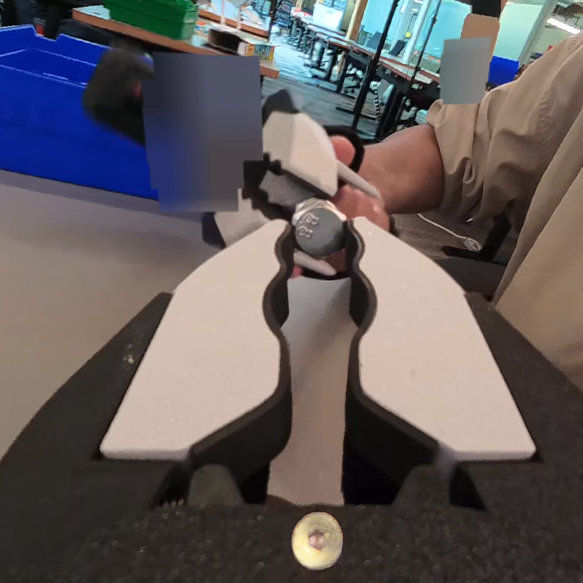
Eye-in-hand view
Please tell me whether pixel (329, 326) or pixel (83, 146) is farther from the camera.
pixel (83, 146)
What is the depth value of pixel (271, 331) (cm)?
~8.6 cm
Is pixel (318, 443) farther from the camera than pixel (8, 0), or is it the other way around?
pixel (8, 0)
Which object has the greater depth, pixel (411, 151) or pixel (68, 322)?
pixel (411, 151)
